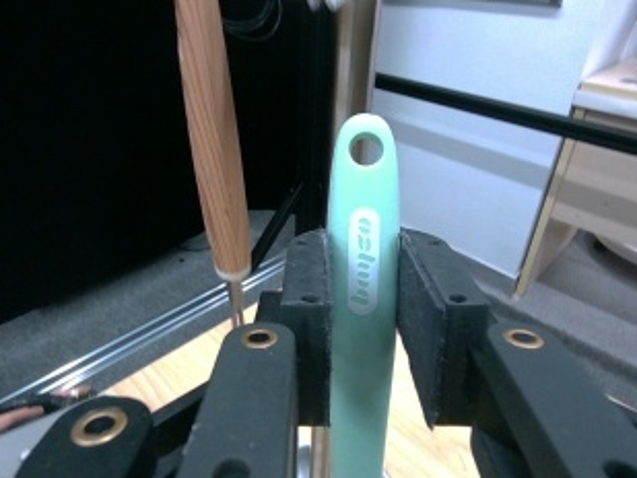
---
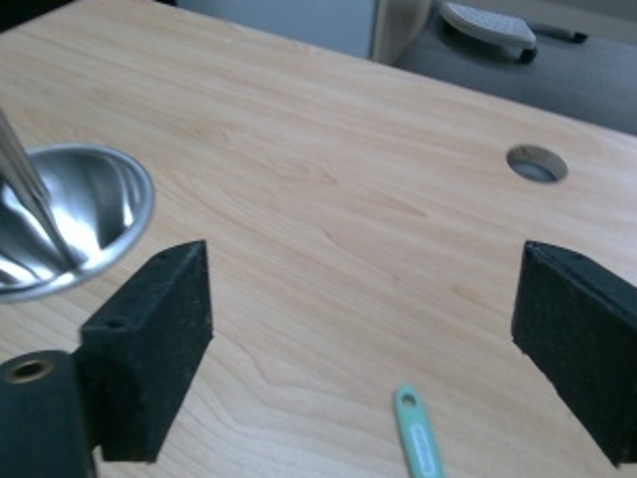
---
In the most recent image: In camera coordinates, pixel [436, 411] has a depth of 0.23 meters.
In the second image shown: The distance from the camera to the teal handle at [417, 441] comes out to 0.21 meters.
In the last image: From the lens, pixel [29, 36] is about 0.48 meters away.
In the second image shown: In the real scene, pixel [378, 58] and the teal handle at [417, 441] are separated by 1.44 meters, point to point.
